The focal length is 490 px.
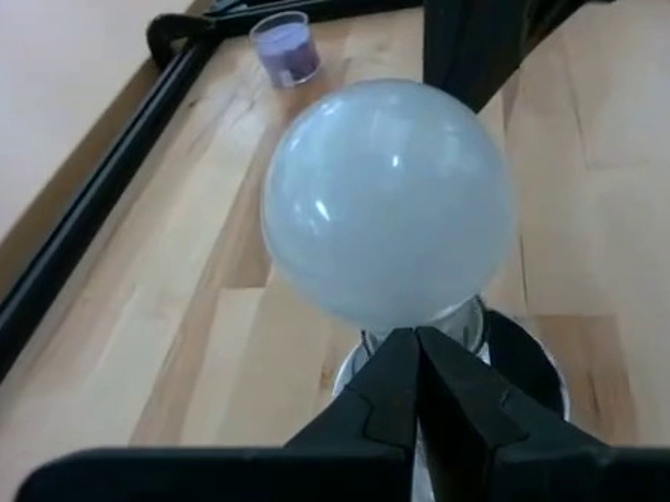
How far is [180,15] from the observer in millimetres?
500

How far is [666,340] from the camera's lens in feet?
0.652

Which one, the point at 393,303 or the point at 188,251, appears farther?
the point at 188,251

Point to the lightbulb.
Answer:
(387, 201)

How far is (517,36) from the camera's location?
0.438 feet

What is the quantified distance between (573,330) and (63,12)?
2.654 ft

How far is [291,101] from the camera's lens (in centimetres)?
40.9

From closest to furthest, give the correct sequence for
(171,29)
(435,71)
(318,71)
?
(435,71) < (318,71) < (171,29)

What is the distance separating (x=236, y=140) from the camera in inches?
15.47

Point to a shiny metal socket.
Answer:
(466, 324)

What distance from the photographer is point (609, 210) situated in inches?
9.91

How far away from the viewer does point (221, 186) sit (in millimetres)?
358

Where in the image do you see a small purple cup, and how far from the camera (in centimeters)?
(287, 48), 40.6 centimeters

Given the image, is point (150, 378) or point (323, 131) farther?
point (150, 378)

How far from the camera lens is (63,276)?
332 mm

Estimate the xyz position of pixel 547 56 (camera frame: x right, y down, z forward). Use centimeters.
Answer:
(16.1, -14.8, 35.8)

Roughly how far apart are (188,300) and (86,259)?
0.329 ft

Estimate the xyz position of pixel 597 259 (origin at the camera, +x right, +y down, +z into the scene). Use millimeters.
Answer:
(132, 4, 234)

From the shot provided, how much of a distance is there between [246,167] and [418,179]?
274mm

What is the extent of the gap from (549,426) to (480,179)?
0.066m
